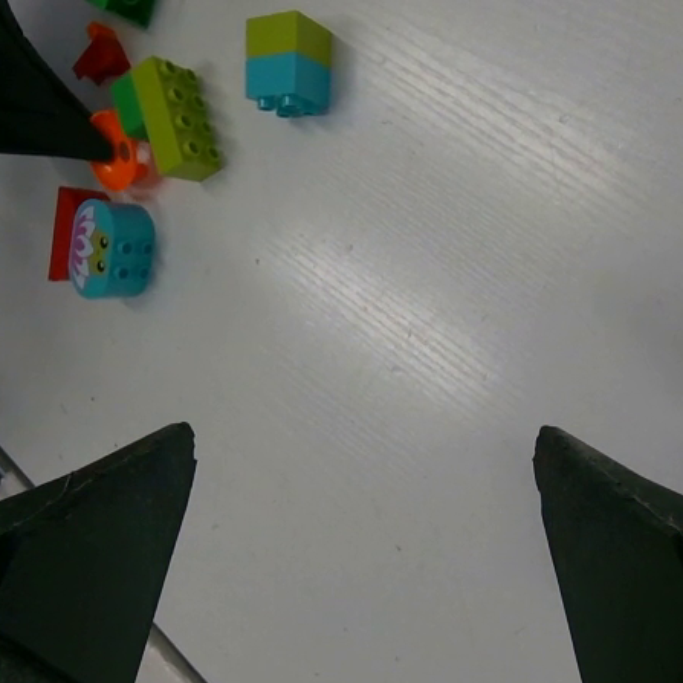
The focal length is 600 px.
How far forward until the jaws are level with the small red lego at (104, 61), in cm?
30.3 centimetres
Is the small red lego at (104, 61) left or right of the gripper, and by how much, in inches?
Left by 6.8 inches
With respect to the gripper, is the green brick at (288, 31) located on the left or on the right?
Left
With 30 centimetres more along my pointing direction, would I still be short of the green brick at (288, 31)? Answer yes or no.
No
